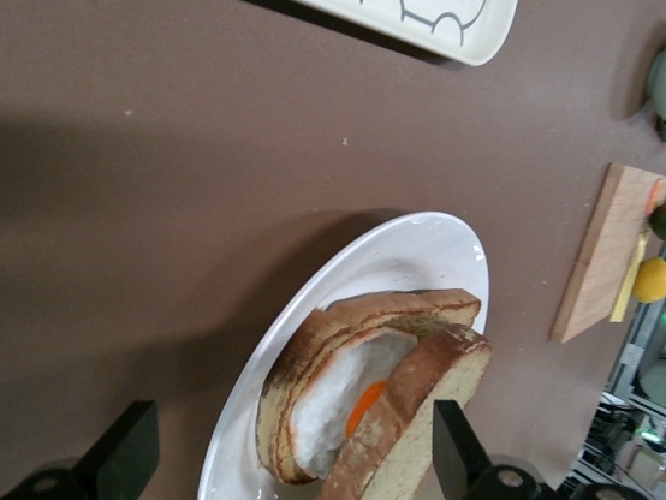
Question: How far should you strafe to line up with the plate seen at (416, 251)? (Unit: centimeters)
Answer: right 6

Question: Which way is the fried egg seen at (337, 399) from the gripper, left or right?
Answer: right

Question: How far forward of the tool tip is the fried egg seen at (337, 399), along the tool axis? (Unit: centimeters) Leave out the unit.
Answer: 6

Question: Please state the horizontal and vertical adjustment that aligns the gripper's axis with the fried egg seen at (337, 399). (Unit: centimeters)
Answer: right 2 and down 2

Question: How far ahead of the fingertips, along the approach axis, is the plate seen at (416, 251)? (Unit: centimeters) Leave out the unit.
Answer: 9

